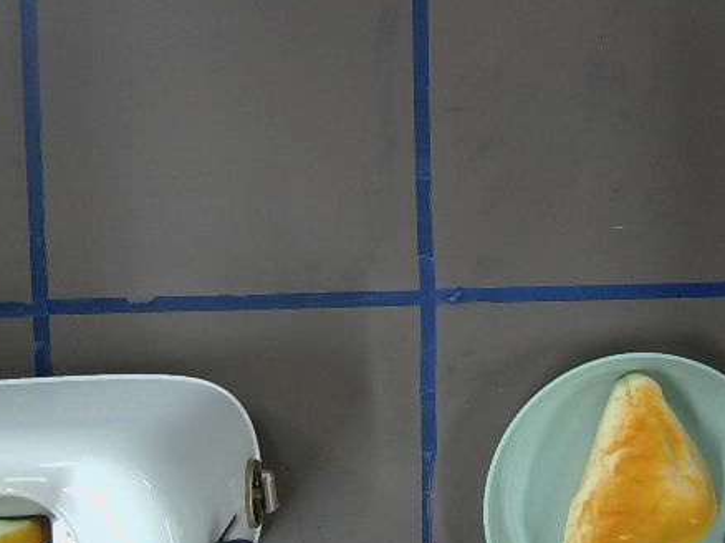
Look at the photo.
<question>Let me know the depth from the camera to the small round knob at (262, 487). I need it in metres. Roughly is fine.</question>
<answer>about 0.46 m</answer>
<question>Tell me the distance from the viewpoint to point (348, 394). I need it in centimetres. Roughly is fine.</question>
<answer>about 50 cm</answer>
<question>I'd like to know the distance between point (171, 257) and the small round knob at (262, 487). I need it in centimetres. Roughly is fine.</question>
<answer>about 16 cm</answer>
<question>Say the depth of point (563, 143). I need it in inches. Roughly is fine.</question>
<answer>about 19 in</answer>
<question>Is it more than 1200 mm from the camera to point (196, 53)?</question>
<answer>no</answer>
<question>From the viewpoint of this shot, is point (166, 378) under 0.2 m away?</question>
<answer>no</answer>
